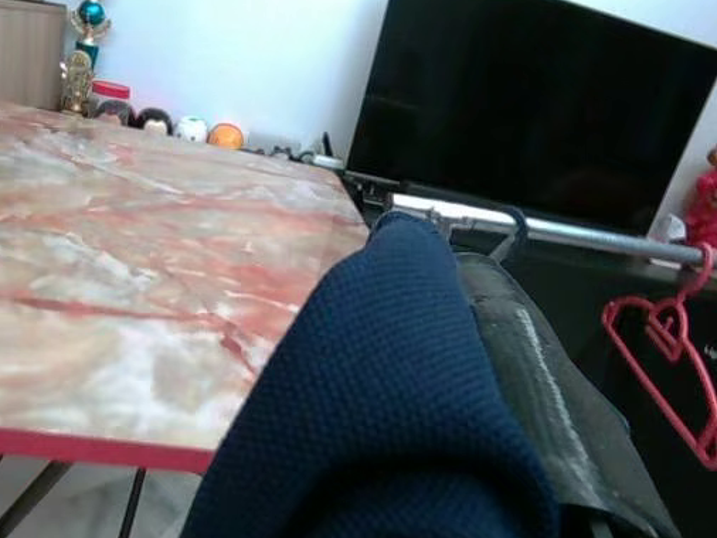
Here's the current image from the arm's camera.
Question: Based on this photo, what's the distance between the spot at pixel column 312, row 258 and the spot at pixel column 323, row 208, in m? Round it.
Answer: 0.22

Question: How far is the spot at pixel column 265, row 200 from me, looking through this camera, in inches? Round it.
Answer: 32

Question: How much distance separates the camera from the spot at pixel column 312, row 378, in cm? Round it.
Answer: 7

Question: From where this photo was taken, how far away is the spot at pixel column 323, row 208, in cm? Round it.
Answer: 84

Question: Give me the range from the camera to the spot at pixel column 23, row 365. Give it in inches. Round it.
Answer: 13

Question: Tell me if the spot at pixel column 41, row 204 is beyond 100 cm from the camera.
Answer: No

